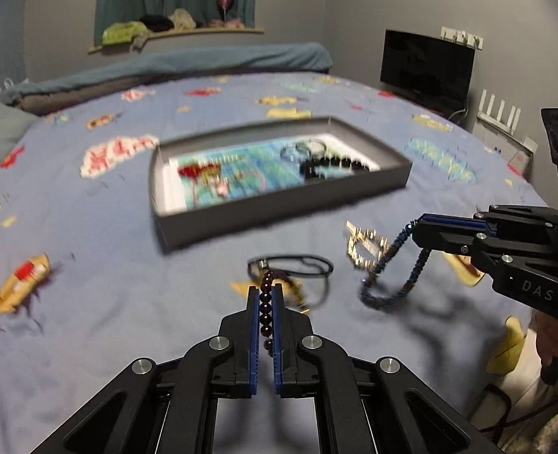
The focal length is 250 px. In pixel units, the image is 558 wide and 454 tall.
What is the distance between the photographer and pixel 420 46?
1.112m

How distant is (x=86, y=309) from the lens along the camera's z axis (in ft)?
0.454

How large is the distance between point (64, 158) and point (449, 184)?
27.38 inches

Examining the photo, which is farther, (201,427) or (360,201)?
(360,201)

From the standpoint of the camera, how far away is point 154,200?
209 millimetres

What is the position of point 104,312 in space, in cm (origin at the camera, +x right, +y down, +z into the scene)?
(-12.5, 6.1, 14.1)

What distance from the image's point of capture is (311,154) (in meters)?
0.349

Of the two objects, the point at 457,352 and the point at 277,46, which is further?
the point at 277,46

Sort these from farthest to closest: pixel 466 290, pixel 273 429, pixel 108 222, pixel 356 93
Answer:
pixel 356 93
pixel 108 222
pixel 466 290
pixel 273 429

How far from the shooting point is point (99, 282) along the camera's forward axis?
0.530 feet

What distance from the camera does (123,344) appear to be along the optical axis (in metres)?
0.129

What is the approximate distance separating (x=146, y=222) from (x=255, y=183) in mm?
130

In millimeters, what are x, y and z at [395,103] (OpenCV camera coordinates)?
(415, -434, 742)

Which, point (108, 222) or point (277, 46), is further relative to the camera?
point (277, 46)

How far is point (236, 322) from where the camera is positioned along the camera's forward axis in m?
0.093

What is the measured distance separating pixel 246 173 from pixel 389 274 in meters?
0.200

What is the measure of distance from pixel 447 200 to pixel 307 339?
0.306m

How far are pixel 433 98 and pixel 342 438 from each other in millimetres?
1742

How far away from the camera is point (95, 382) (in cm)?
10.4

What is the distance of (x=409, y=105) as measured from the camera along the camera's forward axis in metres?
0.768

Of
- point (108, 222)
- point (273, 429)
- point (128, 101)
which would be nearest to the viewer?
point (273, 429)

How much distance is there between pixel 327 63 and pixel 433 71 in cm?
70.1

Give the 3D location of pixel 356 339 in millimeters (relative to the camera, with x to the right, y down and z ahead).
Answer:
(55, 79, 159)
